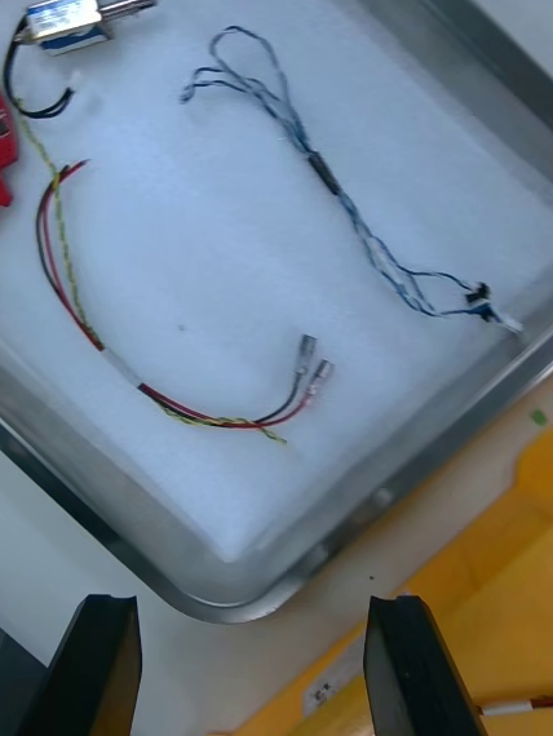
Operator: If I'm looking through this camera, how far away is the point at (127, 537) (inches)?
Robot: Looks like 9.0in.
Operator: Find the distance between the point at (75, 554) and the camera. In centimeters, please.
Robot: Roughly 26.8cm from the viewpoint.
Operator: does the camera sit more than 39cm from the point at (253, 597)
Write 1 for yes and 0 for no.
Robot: 0
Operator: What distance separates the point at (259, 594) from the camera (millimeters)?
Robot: Looks like 231mm.
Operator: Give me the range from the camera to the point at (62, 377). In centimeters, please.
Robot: Maybe 24.4cm.
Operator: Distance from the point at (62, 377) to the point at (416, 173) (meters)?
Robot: Close to 0.186m.
